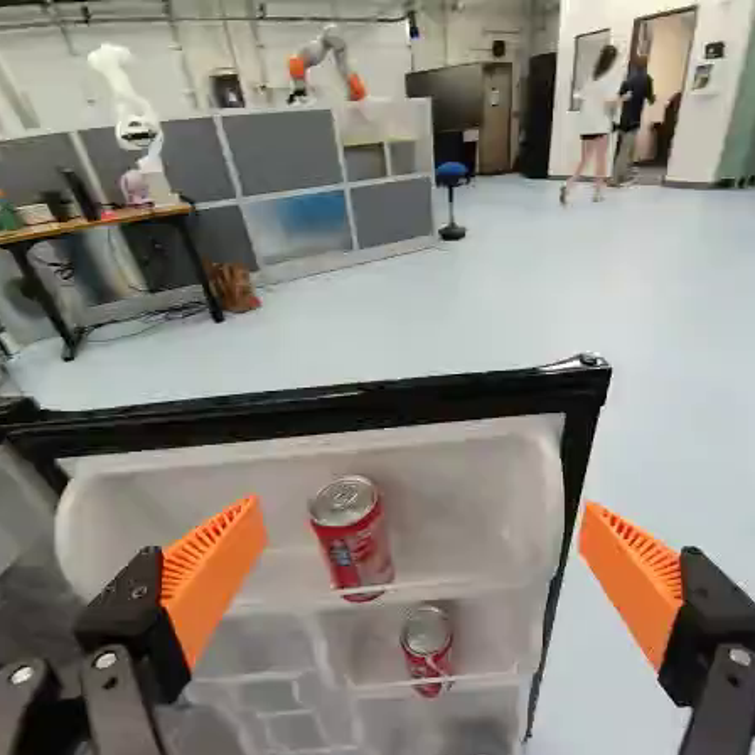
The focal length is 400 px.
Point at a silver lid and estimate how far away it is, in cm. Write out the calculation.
Position in the image: (346, 501)
Opposite edges: (312, 518), (374, 487)
Span in pixels = sqrt((374 - 312)**2 + (518 - 487)**2) = 69 px
True span ~ 5.2 cm
Distance = focal length * true span / span in pixels = 400 * 5.2 / 69 = 30.1 cm
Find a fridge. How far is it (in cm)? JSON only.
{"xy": [31, 518], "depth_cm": 35.7}
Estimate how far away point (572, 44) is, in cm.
595.6
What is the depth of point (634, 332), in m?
2.158
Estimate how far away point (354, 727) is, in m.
0.507
